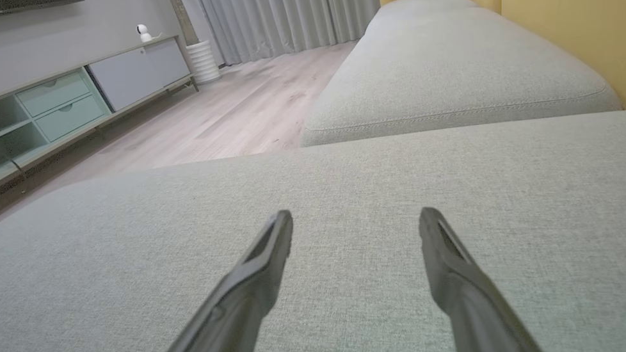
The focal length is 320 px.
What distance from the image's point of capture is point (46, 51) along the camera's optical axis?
2182mm

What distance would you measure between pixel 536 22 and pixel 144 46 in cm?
252.4

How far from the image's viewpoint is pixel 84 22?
244.0 centimetres

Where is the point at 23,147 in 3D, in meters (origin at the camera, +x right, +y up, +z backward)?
(-1.505, 0.146, -1.791)

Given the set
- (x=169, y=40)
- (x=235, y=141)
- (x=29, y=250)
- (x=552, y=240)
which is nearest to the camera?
(x=552, y=240)

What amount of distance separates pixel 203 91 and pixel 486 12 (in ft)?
7.972

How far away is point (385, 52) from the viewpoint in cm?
82.1

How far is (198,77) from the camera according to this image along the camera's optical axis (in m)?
3.169

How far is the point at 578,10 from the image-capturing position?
0.589 meters

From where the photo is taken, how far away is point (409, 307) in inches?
6.62

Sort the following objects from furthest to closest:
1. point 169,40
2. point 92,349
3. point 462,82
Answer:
point 169,40
point 462,82
point 92,349

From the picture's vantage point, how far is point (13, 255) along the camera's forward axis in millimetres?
374

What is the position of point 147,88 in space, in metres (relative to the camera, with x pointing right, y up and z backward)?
(-1.189, 0.630, -2.472)

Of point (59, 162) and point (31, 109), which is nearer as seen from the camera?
point (31, 109)

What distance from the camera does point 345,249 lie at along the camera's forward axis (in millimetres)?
219

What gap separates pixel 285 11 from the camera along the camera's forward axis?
3450 millimetres

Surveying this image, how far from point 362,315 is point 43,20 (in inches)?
112.44

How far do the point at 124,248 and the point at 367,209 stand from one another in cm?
22.7

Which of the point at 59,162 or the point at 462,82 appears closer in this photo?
the point at 462,82

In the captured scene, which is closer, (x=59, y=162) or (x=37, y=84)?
(x=37, y=84)

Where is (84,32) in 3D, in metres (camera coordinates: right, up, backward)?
(-1.601, 1.008, -2.426)

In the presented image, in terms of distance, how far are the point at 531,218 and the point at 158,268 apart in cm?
28.3
